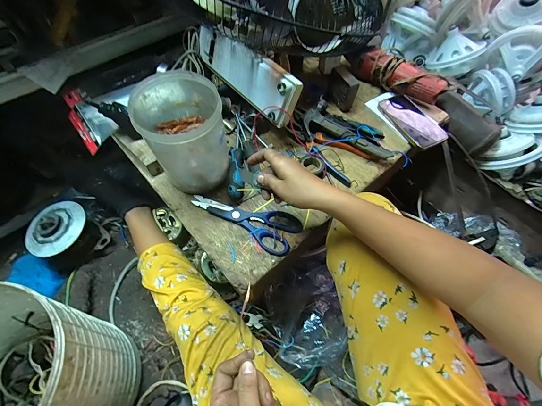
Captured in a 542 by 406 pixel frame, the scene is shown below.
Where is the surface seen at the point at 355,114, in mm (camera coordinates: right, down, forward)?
(205, -215, 668)

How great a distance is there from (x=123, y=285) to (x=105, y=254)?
11.6 cm

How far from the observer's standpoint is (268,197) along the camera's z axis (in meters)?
0.441

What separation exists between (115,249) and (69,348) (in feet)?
1.584

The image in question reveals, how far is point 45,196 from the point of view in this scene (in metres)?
0.793

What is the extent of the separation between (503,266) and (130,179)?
2.667ft

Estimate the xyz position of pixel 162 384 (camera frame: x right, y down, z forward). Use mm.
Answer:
(-244, 406, 619)

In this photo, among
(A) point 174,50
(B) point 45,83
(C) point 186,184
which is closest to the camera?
(C) point 186,184

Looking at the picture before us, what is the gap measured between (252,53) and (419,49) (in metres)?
0.636

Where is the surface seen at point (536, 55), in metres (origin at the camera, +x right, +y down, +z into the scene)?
(0.665, -0.371, 0.692)

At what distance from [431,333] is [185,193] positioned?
1.538ft

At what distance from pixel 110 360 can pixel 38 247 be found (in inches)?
15.27

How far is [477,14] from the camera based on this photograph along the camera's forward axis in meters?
0.729

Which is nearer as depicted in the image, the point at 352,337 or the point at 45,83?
the point at 352,337

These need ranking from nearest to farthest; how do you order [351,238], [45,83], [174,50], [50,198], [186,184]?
1. [351,238]
2. [186,184]
3. [45,83]
4. [174,50]
5. [50,198]

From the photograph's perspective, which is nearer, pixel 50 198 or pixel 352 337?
pixel 352 337

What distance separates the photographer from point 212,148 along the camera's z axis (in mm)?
458

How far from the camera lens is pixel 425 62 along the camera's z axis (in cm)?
81.8

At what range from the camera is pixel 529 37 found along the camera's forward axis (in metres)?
0.667

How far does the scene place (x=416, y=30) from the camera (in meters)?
0.795

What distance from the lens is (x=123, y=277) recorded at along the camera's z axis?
30.10 inches

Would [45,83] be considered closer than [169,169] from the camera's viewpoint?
No

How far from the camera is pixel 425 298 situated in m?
0.399
